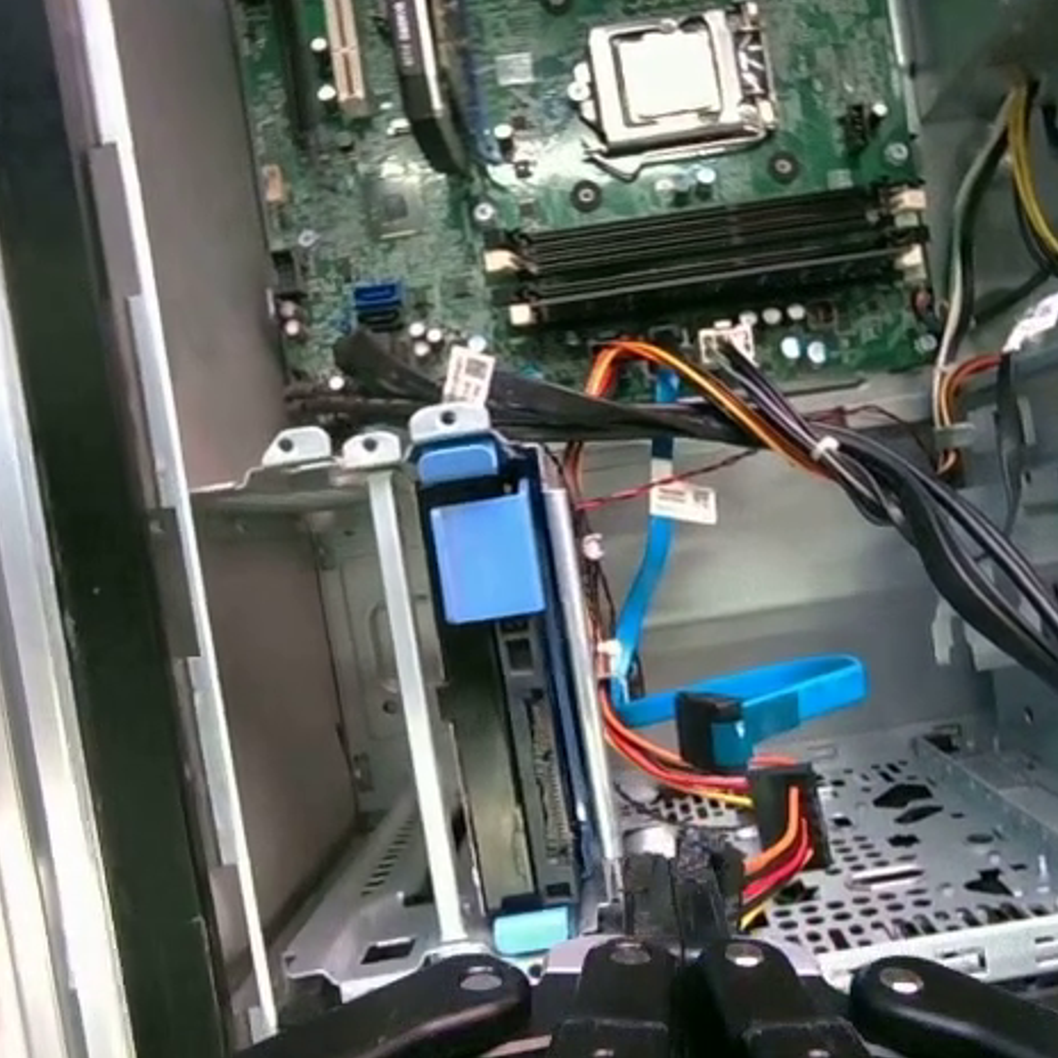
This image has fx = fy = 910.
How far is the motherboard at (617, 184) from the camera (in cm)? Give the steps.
Real size ≈ 24.0 cm
Endpoints: (263, 184), (917, 184)
Size in the image = 917 - 263 = 654 px
Distance from the camera = focal length × real size / size in the image = 910 × 24.0 / 654 = 33.4 cm
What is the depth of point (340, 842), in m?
0.303
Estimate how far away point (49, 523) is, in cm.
18.0
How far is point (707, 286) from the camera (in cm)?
31.5
